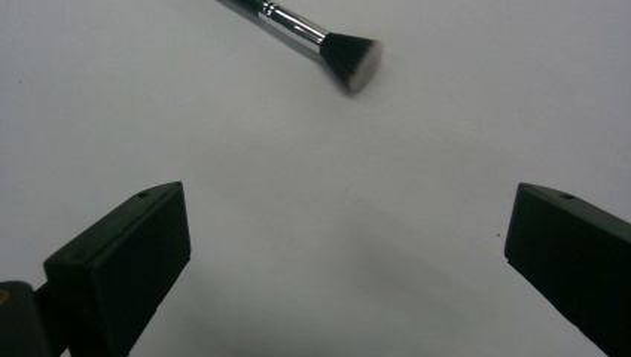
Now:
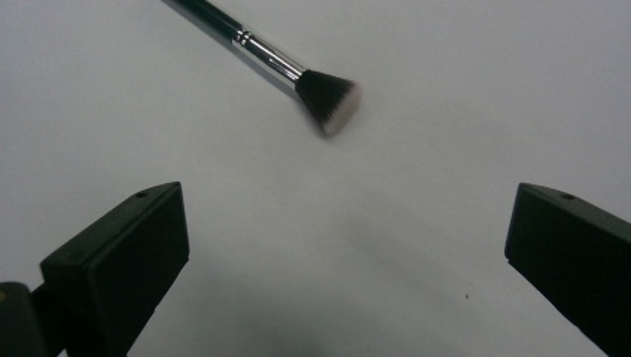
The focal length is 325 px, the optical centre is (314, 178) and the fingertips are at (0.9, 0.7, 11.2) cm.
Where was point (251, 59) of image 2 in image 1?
[277, 28]
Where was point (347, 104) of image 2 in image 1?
[372, 57]
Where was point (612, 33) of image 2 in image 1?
out of view
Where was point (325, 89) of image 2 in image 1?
[349, 46]
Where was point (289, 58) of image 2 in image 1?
[313, 23]
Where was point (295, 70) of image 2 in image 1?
[319, 34]
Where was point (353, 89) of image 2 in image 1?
[376, 45]
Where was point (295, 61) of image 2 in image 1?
[318, 28]
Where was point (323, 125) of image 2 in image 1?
[348, 80]
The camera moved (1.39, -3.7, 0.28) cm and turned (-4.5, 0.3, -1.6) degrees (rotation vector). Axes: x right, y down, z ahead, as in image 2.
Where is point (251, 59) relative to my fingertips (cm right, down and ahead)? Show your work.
Match in image 1: (277, 28)
Lens distortion: small
Without the rotation = (277, 28) rotated by (4.5, -0.3, 1.6) degrees = (278, -5)
Parallax in y = -5 - 59 = -64 px
Pixels from centre = -5 - 178 = -183 px
Depth = (focal length * move down - pixels from centre * move ahead) / parallax = (325 * (-3.7) - (-183) * 0.28) / (-64) = (-1202.5 - (-51.24)) / (-64) = -1151.26 / (-64) = 18.0 cm
Right of the camera = (x - centre x) * depth / focal length = (251 - 314) * 18.0 / 325 = -3.5 cm
Down from the camera = (y - centre y) * depth / focal length = (59 - 178) * 18.0 / 325 = -6.6 cm
Offset = (right, down, depth) - fingertips = (-3.5, -6.6, 18.0) - (0.9, 0.7, 11.2) = (-4.4, -7.3, 6.8) cm
Between the fingers? no
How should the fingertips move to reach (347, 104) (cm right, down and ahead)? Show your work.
Match in image 1: (372, 57)
Lens distortion: small
Without the rotation = (372, 57) rotated by (4.5, -0.3, 1.6) degrees = (376, 29)
Parallax in y = 29 - 104 = -75 px
Pixels from centre = 29 - 178 = -149 px
Depth = (focal length * move down - pixels from centre * move ahead) / parallax = (325 * (-3.7) - (-149) * 0.28) / (-75) = (-1202.5 - (-41.72)) / (-75) = -1160.78 / (-75) = 15.5 cm
Right of the camera = (x - centre x) * depth / focal length = (347 - 314) * 15.5 / 325 = 1.6 cm
Down from the camera = (y - centre y) * depth / focal length = (104 - 178) * 15.5 / 325 = -3.5 cm
Offset = (right, down, depth) - fingertips = (1.6, -3.5, 15.5) - (0.9, 0.7, 11.2) = (0.7, -4.2, 4.3) cm
Between the fingers? no
